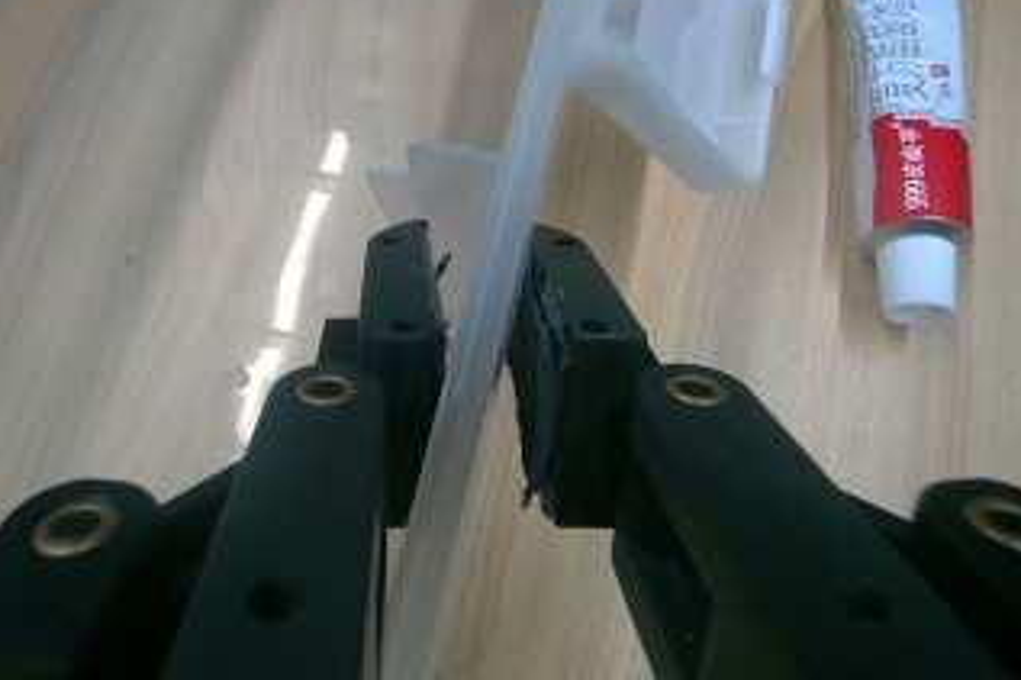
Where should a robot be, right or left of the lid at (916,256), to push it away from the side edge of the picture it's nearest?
right
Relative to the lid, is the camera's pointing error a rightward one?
no
